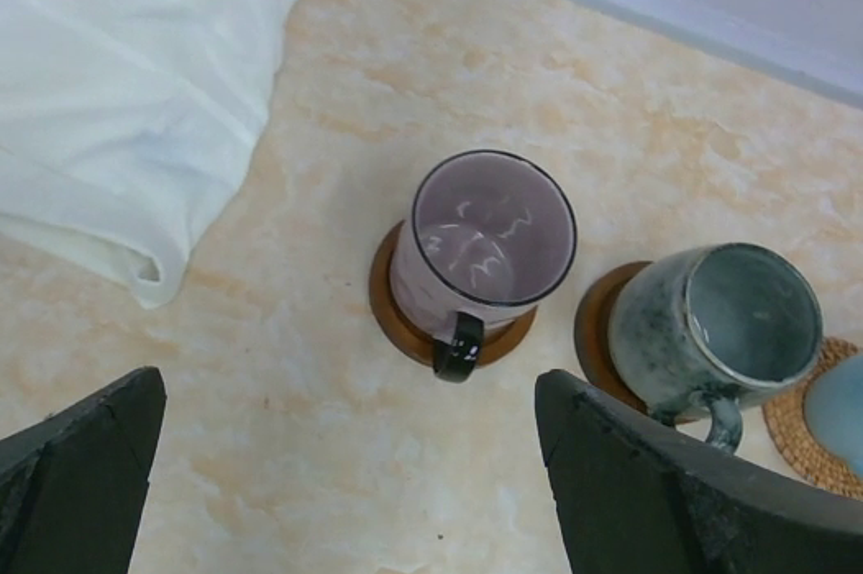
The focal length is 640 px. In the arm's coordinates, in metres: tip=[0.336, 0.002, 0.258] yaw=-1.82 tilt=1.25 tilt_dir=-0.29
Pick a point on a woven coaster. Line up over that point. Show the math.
Woven coaster: at (814, 463)
Where the gripper would land: (303, 488)
Error right in the image ≈ 0.327 m
Error up in the image ≈ 0.018 m
Image right, in the arm's axes = (cos(yaw), sin(yaw)) = (cos(-1.82), sin(-1.82)) = (-0.247, -0.969)
Image up, in the arm's axes = (-sin(yaw), cos(yaw)) = (0.969, -0.247)
Move = error right × image right + error up × image up = 0.327 × (-0.247, -0.969) + 0.018 × (0.969, -0.247) = (-0.063, -0.321) m
Goal = tip + move = (0.336, 0.002) + (-0.063, -0.321) = (0.273, -0.319) m
Length of the move = √((-0.063)² + (-0.321)²) = 0.327 m
Already lined up (within 0.02 m)? 0.327 ≥ 0.02, so no
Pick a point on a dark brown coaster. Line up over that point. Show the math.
Dark brown coaster: at (406, 335)
Where the gripper would land: (303, 488)
Error right in the image ≈ 0.060 m
Error up in the image ≈ 0.090 m
Image right, in the arm's axes = (cos(yaw), sin(yaw)) = (cos(-1.82), sin(-1.82)) = (-0.247, -0.969)
Image up, in the arm's axes = (-sin(yaw), cos(yaw)) = (0.969, -0.247)
Move = error right × image right + error up × image up = 0.060 × (-0.247, -0.969) + 0.090 × (0.969, -0.247) = (0.072, -0.080) m
Goal = tip + move = (0.336, 0.002) + (0.072, -0.080) = (0.408, -0.078) m
Length of the move = √(0.072² + (-0.080)²) = 0.108 m
Already lined up (within 0.02 m)? 0.108 ≥ 0.02, so no
